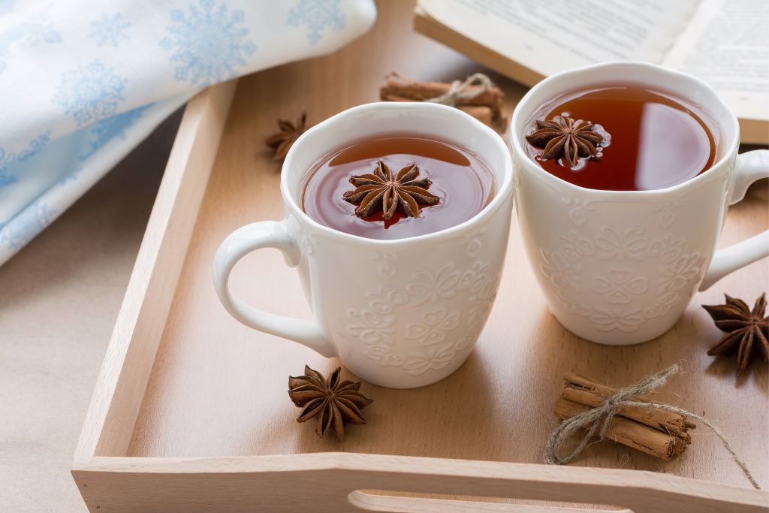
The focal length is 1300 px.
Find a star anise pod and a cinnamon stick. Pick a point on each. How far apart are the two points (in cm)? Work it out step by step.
Star anise pod: pixel (390, 192), depth ≈ 48.4 cm
Cinnamon stick: pixel (631, 432), depth ≈ 49.8 cm
Offset in the image plane ≈ 13.0 cm
Depth offset = 49.8 - 48.4 = 1.4 cm
Straight-line distance = √(offset in the image plane² + depth offset²) = √(13.0² + 1.4²) = 13.1 cm
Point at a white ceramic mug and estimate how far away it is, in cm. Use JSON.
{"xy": [384, 278], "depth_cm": 46.4}
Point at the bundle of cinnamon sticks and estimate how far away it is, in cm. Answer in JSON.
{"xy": [628, 420], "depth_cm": 50.2}
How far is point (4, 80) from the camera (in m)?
0.601
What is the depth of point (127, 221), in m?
0.655
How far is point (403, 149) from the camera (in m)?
0.515
